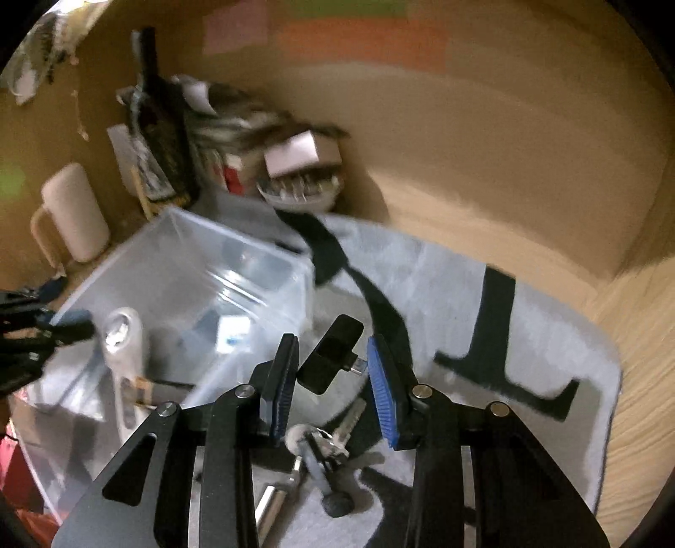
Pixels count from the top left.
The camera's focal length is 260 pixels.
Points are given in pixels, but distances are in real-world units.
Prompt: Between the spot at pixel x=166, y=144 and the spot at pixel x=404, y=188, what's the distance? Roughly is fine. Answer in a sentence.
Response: Taking depth into account, the spot at pixel x=166, y=144 and the spot at pixel x=404, y=188 are 12in apart.

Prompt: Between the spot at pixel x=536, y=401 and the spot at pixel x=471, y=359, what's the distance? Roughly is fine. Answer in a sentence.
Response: Taking depth into account, the spot at pixel x=536, y=401 and the spot at pixel x=471, y=359 are 3in apart.

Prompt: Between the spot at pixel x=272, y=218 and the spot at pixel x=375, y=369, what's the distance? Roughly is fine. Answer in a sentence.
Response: Taking depth into account, the spot at pixel x=272, y=218 and the spot at pixel x=375, y=369 are 10in apart.

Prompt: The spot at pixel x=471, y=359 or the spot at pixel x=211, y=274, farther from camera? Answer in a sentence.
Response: Between the spot at pixel x=471, y=359 and the spot at pixel x=211, y=274, the more distant from the lens is the spot at pixel x=211, y=274.

